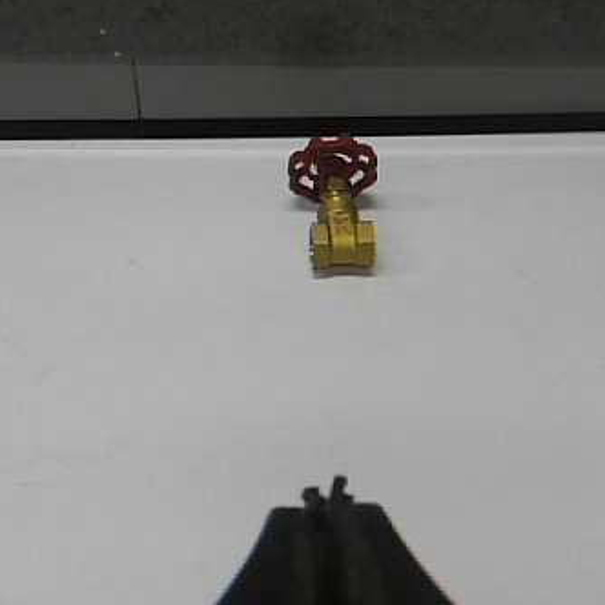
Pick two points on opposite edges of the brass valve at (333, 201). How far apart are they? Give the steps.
Actual span ≈ 7.5 cm
Edge pixels: (333, 139), (333, 274)
Span in pixels = 274 - 139 = 135 px
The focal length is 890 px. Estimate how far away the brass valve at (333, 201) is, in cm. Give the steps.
Distance from the camera = focal length × actual span / span in pixels = 890 × 7.5 / 135 = 49.4 cm
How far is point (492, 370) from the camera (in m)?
0.442
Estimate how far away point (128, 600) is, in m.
0.352
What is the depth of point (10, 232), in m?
0.501
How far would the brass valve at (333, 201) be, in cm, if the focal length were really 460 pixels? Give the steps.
Distance from the camera = focal length × actual span / span in pixels = 460 × 7.5 / 135 = 25.6 cm
